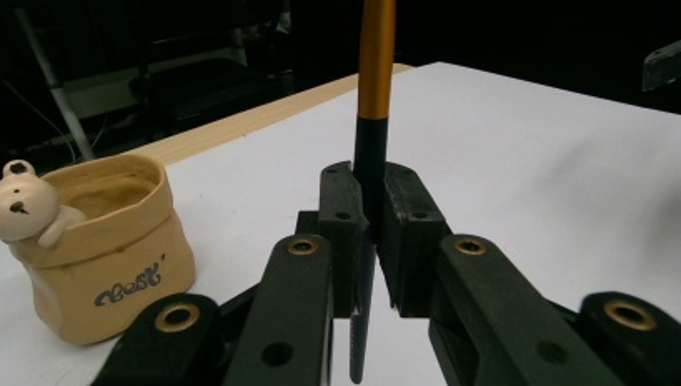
please estimate depth for point column 80, row 69
[inches]

Around 59.1 in.

please estimate depth for the slim pen at column 373, row 84
[inches]

Around 3.5 in.

please estimate depth for the little pale bear at column 20, row 205
[inches]

Around 5.7 in.

please estimate depth for point column 530, row 217
[inches]

Around 11.2 in.

please estimate depth for point column 107, row 375
[inches]

Around 1.9 in.

please estimate depth for point column 578, row 170
[inches]

Around 13.4 in.

